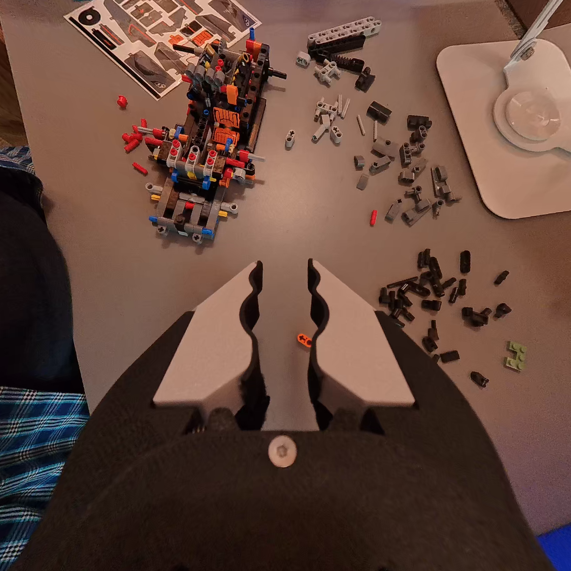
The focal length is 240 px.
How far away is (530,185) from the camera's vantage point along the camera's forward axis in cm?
26.1

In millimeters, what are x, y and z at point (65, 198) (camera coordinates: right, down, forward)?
(-213, -84, 232)

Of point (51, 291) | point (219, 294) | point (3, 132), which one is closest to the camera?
point (219, 294)

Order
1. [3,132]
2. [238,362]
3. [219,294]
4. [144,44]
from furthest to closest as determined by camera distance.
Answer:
[3,132] → [144,44] → [219,294] → [238,362]

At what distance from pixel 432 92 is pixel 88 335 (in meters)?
0.444

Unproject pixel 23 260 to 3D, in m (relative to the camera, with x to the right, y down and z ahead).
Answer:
(-0.218, -0.021, 0.200)

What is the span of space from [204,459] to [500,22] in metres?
0.540

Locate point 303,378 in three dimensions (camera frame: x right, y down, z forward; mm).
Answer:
(16, 83, 214)

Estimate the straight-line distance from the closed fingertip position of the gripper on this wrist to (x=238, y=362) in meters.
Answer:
0.090

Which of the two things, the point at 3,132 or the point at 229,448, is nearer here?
the point at 229,448

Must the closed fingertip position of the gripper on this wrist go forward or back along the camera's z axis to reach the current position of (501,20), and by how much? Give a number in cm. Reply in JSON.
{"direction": "forward", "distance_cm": 15.6}

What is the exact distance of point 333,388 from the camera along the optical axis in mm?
69

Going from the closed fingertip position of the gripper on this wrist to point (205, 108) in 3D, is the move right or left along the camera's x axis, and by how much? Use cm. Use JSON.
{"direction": "left", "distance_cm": 8.1}

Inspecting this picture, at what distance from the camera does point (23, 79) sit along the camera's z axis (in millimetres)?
252

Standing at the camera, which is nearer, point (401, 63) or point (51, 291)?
point (51, 291)

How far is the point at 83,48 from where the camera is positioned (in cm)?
26.4

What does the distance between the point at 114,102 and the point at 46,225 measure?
5.80 inches

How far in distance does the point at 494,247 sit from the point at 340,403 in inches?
11.00

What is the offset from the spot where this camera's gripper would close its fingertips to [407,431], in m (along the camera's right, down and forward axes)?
(0.028, 0.049, -0.096)

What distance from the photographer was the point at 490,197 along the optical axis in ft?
0.838

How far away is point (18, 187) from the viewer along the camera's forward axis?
223mm

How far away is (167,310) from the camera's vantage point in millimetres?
219

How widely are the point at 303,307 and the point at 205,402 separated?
0.169 m

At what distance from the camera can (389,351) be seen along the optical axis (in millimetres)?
77

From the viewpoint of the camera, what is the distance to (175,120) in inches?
10.04

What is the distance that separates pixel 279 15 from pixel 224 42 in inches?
4.12

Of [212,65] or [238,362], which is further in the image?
[212,65]
